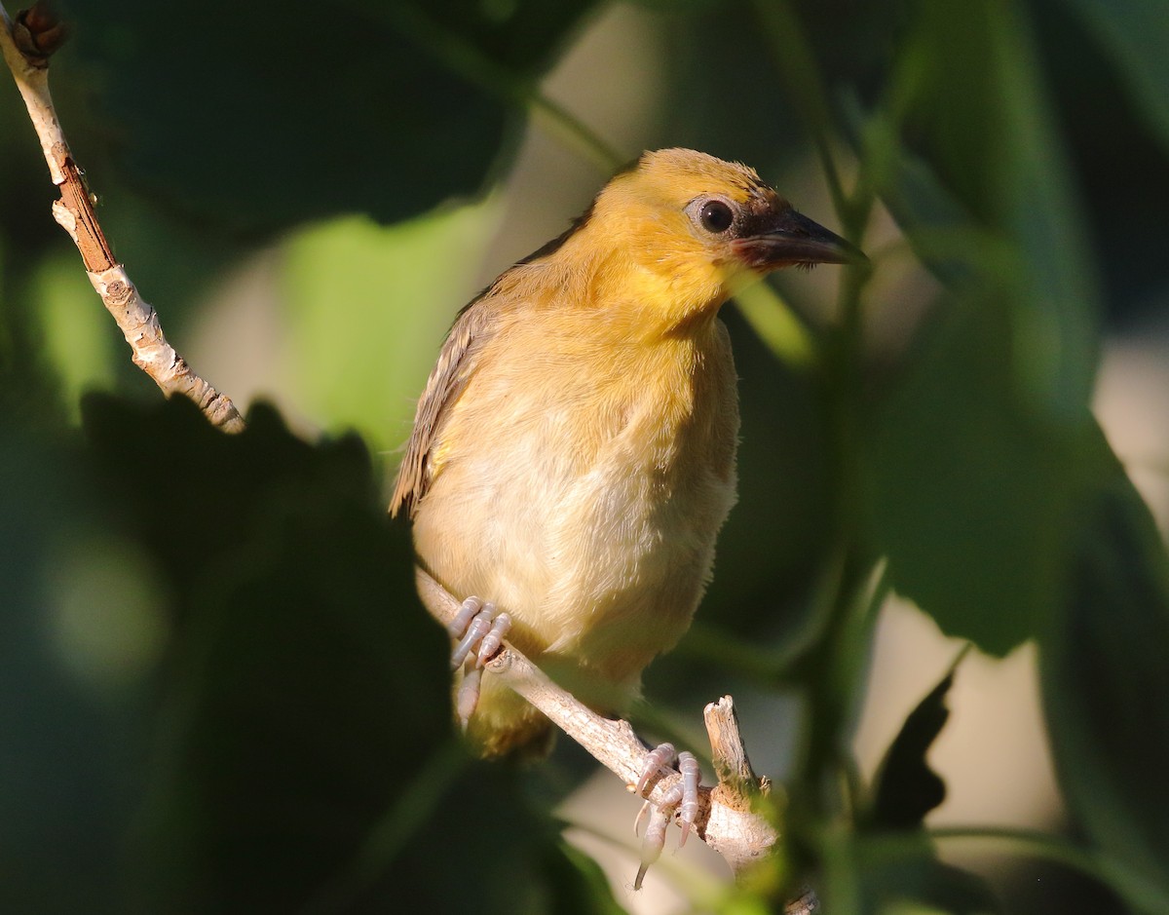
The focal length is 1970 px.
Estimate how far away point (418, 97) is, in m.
0.367
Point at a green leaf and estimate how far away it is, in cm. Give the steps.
Pixel: (971, 482)
Edge pixels: (947, 299), (993, 651)
Span in pixels = √((993 − 947)² + (651 − 299)²) = 355 px
Actual span ≈ 5.6 cm
Depth = focal length × actual span / span in pixels = 1970 × 5.6 / 355 = 31.1 cm
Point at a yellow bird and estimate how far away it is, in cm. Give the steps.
Pixel: (596, 435)
Edge pixels: (474, 743), (703, 153)
Span in pixels = √((703 − 474)² + (743 − 153)²) = 633 px
Actual span ≈ 13.0 cm
Depth = focal length × actual span / span in pixels = 1970 × 13.0 / 633 = 40.5 cm
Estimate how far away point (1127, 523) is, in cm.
33.9
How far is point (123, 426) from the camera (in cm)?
29.3
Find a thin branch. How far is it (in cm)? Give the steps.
Pixel: (629, 753)
Edge pixels: (419, 592), (776, 838)
Span in pixels = √((776 − 419)² + (838 − 592)²) = 434 px
Actual span ≈ 7.4 cm
Depth = focal length × actual span / span in pixels = 1970 × 7.4 / 434 = 33.6 cm
